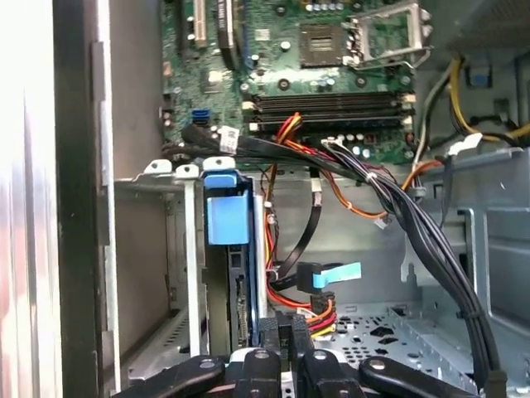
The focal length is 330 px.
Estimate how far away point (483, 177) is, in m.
0.216
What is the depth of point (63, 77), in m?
0.166
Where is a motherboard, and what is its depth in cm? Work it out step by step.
Location: (249, 62)
Opposite edges: (164, 82), (413, 82)
Size in the image = 413 - 164 = 249 px
Actual size ≈ 24.5 cm
Depth = focal length * actual size / size in the image = 330 * 24.5 / 249 = 32.5 cm
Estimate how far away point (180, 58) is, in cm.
32.5
